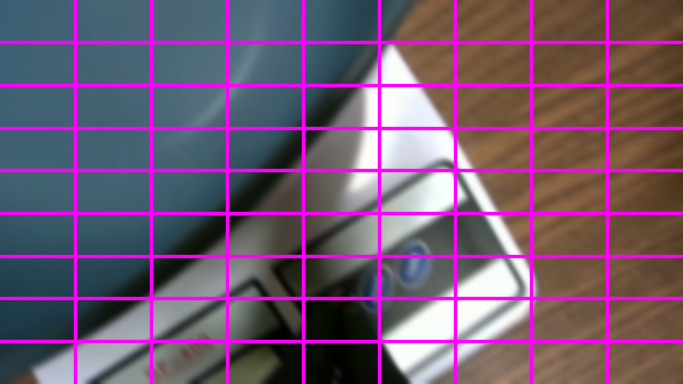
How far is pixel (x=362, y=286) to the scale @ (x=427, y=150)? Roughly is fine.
About 5 centimetres

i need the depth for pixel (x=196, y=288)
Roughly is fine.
About 11 centimetres

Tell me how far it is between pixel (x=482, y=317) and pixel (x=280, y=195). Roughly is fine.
About 8 centimetres

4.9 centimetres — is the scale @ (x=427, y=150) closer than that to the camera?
No

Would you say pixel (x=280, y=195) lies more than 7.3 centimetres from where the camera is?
Yes

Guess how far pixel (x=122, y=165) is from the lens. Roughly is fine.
About 11 centimetres

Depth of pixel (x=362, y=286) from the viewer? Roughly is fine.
About 11 centimetres

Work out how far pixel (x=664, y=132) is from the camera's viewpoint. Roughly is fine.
About 14 centimetres

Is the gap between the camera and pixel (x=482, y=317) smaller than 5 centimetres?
No

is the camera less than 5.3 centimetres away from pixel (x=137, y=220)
No

